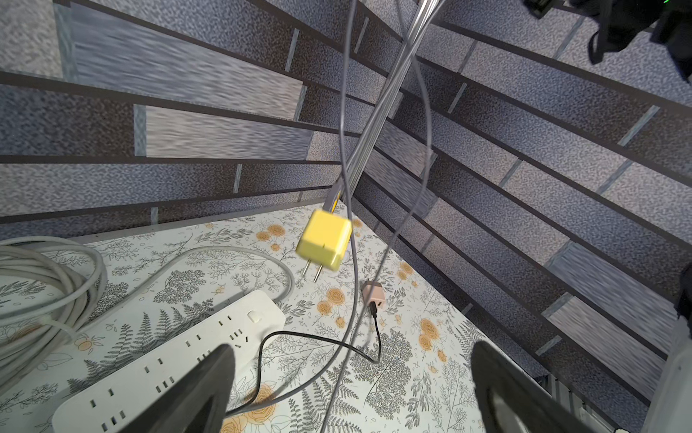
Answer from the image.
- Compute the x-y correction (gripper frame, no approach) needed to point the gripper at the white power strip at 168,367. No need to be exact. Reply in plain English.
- Centering the claw on the white power strip at 168,367 means moving it 0.20 metres left and 0.18 metres down.
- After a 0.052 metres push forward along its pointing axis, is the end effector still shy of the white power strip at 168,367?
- Yep.
